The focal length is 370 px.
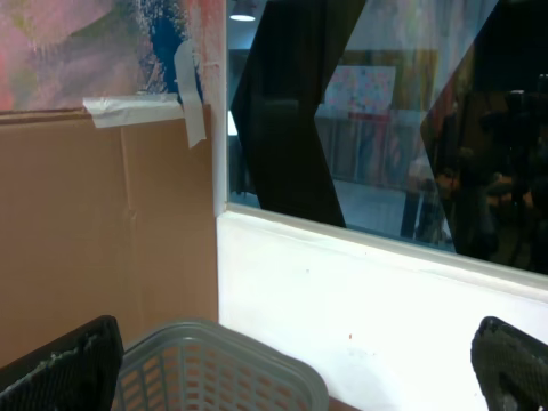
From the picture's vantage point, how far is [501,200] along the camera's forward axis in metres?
0.580

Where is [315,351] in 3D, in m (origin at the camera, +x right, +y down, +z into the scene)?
(0.092, 0.318, 0.804)

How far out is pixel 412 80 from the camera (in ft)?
2.000

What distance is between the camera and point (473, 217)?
0.610 metres

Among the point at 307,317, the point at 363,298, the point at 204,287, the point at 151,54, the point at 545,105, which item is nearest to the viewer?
the point at 545,105

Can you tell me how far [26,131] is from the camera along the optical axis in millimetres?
503

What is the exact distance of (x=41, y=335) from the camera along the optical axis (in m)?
0.569

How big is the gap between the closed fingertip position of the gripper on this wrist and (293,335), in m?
0.775

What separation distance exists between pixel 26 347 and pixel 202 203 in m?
0.392

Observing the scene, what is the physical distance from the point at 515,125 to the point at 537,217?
150 mm

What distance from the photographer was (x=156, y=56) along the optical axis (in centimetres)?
64.8

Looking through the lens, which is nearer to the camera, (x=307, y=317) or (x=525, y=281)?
(x=525, y=281)

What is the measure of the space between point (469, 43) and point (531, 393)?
2.014 ft

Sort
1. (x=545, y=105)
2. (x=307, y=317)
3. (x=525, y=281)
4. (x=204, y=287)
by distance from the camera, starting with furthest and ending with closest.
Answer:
(x=204, y=287), (x=307, y=317), (x=525, y=281), (x=545, y=105)

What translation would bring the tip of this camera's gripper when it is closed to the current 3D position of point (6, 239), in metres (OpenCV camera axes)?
(-0.357, 0.011, 0.411)

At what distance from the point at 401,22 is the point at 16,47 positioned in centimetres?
55.5

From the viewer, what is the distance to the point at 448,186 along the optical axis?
0.619 metres

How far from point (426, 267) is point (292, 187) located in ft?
1.010

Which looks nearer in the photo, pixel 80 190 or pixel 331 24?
pixel 80 190

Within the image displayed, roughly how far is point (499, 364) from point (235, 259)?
805 millimetres

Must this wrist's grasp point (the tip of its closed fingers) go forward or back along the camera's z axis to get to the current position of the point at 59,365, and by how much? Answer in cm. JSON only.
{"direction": "back", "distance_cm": 1.8}

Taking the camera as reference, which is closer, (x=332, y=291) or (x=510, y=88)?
(x=510, y=88)

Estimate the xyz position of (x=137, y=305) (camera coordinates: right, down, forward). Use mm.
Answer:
(-255, 188, 711)

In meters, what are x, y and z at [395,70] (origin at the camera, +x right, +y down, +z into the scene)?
(0.208, -0.231, 0.620)

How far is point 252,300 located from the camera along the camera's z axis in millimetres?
870

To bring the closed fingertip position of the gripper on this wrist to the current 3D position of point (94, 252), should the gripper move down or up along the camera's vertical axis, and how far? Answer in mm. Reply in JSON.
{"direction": "down", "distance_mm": 43}

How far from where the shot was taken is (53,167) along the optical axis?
0.538 m
